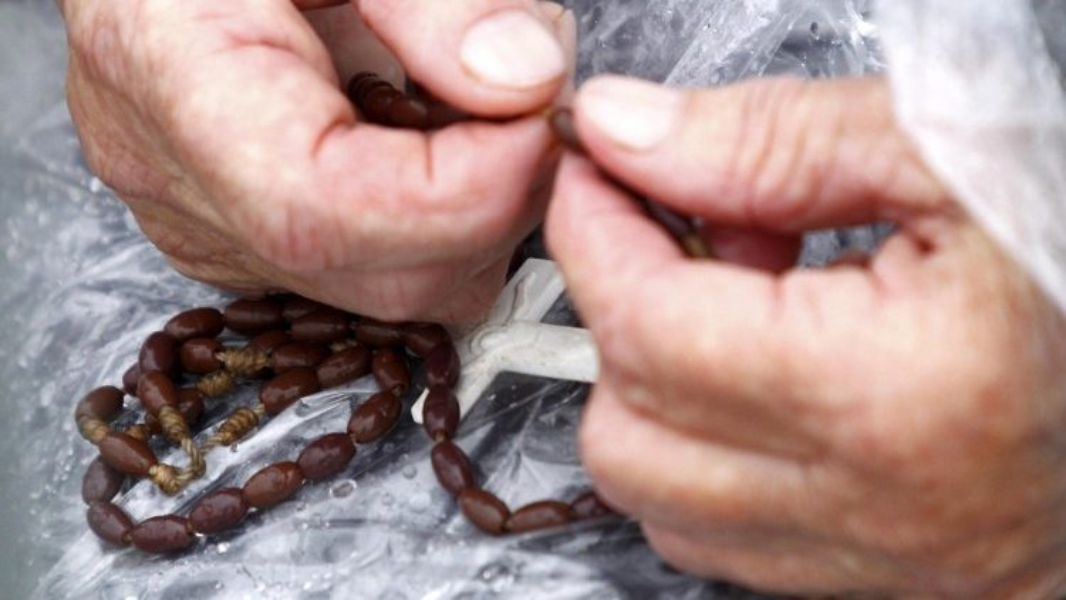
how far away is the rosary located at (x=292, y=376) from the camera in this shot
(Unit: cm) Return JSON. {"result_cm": 31}
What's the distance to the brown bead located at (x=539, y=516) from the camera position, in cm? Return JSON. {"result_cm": 28}
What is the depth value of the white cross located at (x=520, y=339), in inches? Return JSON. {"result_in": 12}
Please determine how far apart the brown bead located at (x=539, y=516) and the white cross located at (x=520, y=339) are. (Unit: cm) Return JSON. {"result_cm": 4}
